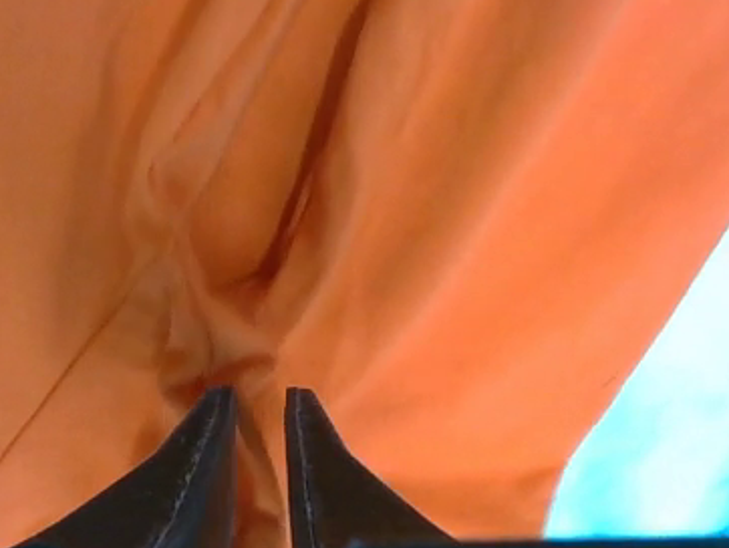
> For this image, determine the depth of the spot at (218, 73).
~133 mm
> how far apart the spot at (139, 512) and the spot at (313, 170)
~79 mm
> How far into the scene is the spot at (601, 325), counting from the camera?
~193 mm
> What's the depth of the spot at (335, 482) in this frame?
~96 mm
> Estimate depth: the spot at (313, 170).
~147 mm
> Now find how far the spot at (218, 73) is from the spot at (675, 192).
~102 mm
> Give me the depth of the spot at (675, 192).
~176 mm
